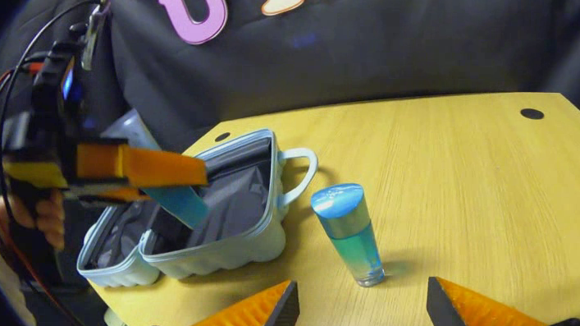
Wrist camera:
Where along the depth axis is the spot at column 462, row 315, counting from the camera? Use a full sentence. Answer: The estimated depth of the spot at column 462, row 315 from the camera is 8.1 centimetres.
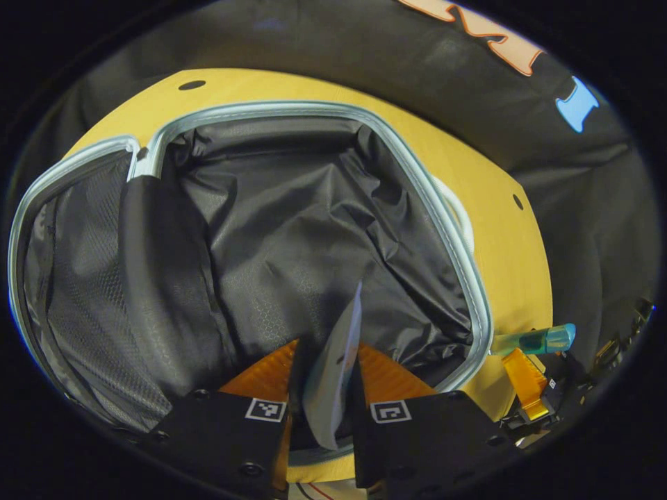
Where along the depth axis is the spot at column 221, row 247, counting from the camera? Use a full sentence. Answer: The estimated depth of the spot at column 221, row 247 from the camera is 15.8 centimetres.
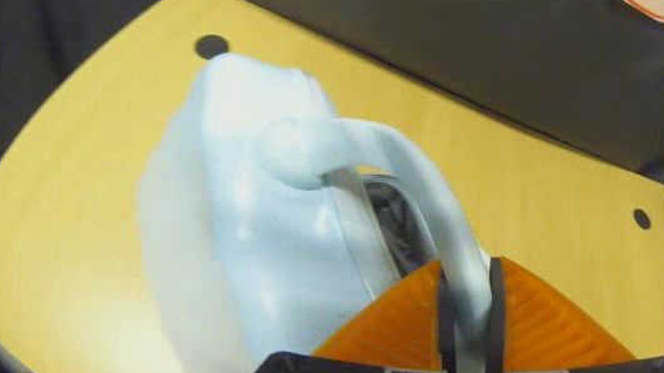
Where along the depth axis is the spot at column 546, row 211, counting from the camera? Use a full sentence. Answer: The estimated depth of the spot at column 546, row 211 from the camera is 57.4 centimetres.
